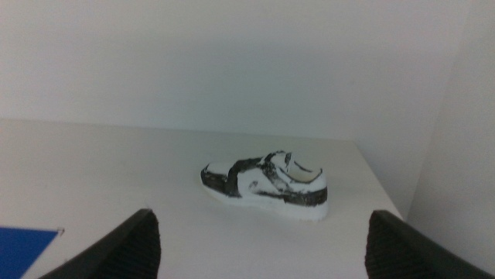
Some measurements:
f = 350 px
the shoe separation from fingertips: 0.304 meters.
